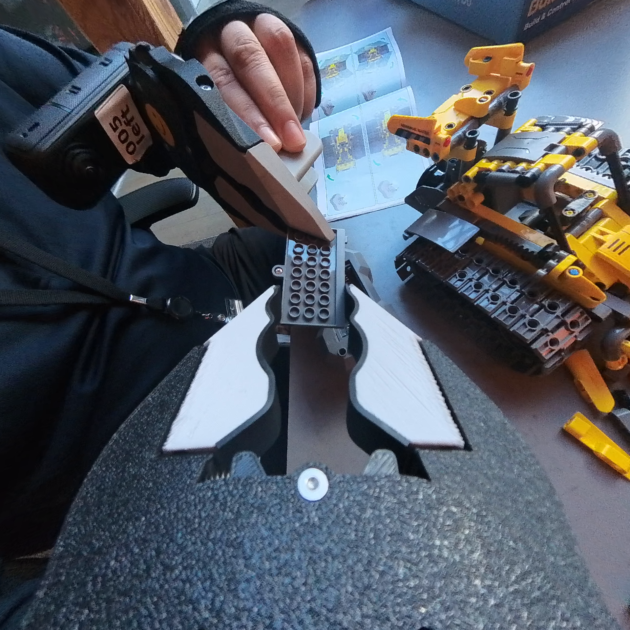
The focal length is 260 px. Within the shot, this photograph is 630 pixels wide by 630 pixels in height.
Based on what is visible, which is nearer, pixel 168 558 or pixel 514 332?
pixel 168 558

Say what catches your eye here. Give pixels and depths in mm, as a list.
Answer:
- instruction booklet [362,136]: 335 mm
- dark grey studded plate [310,283]: 149 mm

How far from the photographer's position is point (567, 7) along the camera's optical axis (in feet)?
0.969

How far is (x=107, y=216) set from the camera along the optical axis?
29.2 centimetres

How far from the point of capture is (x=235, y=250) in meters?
0.455

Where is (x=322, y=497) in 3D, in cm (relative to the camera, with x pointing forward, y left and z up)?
(5.1, -0.1, -3.5)

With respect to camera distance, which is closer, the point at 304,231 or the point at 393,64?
the point at 304,231

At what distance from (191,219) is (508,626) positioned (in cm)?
180.5

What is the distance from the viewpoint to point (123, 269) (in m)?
0.282

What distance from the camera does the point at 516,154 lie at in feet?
0.507

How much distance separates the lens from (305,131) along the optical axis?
17.2 centimetres

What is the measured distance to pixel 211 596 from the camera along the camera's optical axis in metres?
0.039

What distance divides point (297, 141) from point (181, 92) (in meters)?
0.065

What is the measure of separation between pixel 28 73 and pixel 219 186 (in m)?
0.246

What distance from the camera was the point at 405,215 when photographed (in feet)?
0.886

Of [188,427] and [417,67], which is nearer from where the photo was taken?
[188,427]

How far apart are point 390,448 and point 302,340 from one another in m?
0.187

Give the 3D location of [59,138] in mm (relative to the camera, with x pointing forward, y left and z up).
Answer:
(144, 139, 96)
